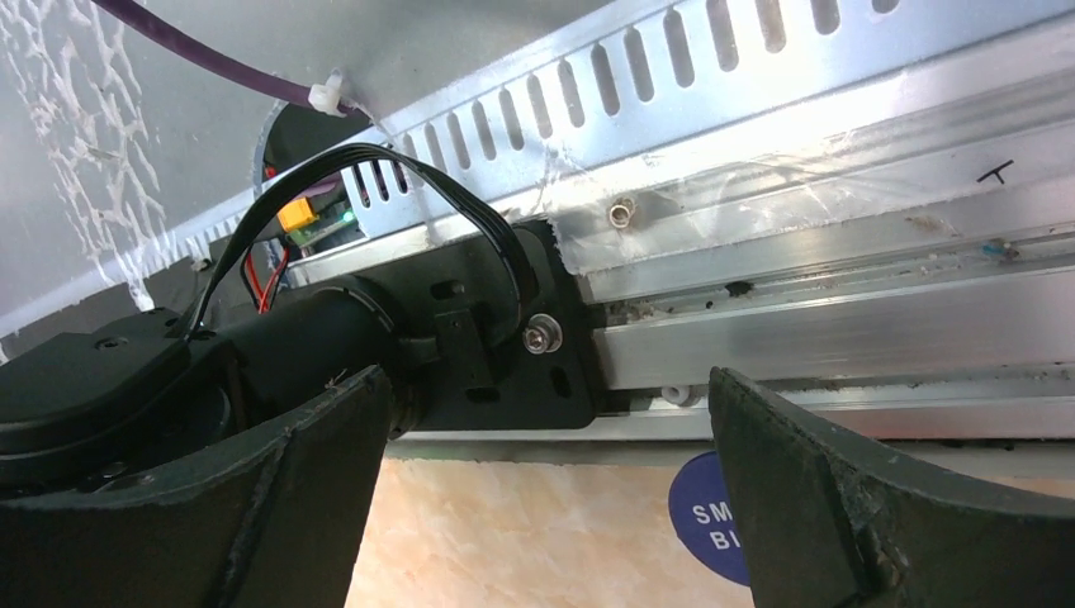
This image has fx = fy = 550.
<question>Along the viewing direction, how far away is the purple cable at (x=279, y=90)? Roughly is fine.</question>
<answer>about 0.19 meters</answer>
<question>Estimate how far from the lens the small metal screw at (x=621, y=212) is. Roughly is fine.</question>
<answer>about 0.16 meters</answer>
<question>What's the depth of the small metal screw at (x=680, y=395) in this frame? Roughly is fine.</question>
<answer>about 0.17 meters</answer>
